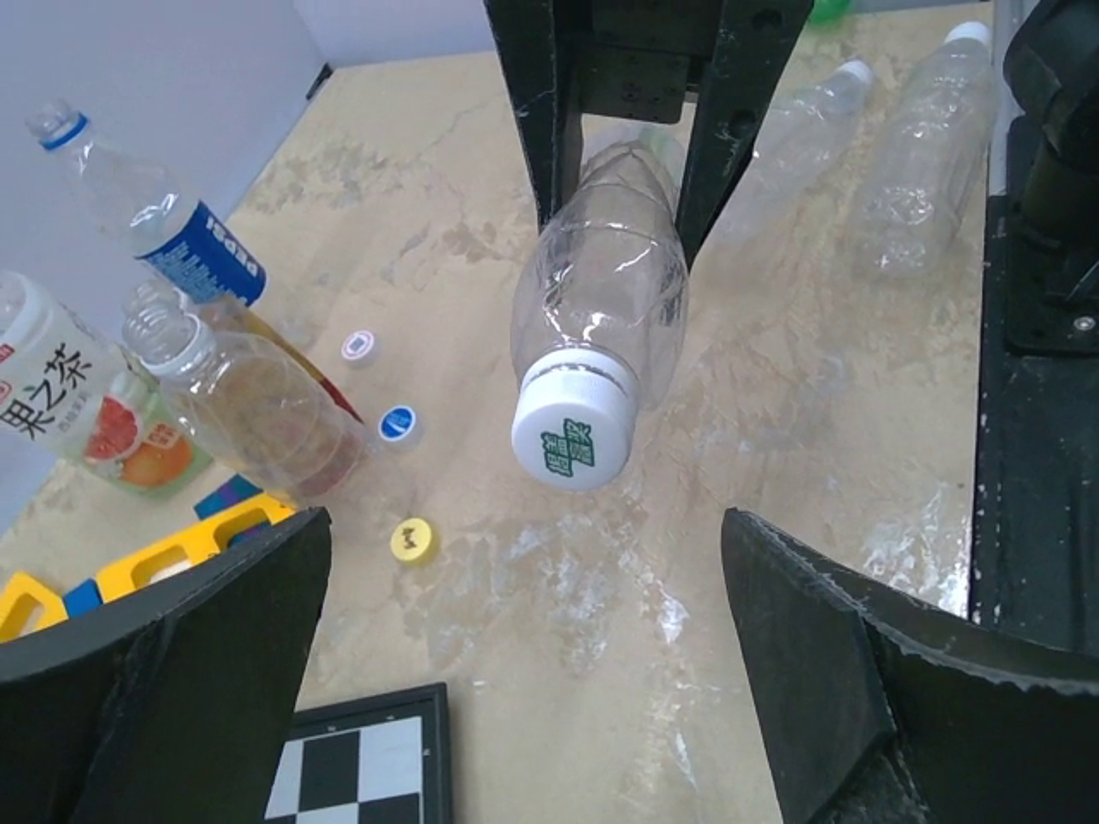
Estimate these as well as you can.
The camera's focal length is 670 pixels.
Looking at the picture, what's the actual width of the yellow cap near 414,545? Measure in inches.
Roughly 1.2 in.
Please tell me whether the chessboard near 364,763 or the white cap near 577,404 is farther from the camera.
The chessboard.
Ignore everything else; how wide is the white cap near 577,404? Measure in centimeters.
Roughly 2.8 cm.
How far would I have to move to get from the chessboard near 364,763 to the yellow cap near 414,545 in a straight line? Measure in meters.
Roughly 0.126 m.
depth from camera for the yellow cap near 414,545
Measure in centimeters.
Roughly 42.3 cm.
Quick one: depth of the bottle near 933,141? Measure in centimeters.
Roughly 41.7 cm.
